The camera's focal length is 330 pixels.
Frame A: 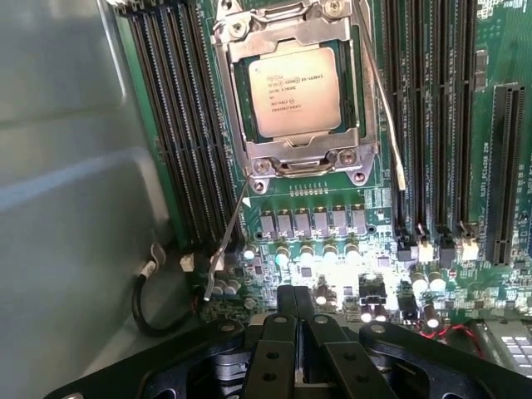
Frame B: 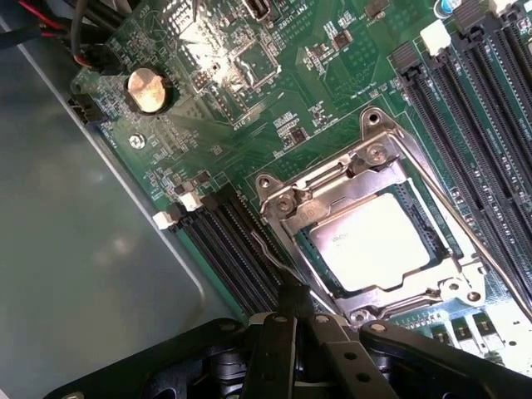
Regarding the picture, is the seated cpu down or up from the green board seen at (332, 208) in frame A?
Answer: up
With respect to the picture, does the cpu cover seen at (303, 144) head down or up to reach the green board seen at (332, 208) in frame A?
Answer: down
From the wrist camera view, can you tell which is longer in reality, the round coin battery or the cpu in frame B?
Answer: the cpu
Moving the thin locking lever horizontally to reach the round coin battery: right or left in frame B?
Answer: left
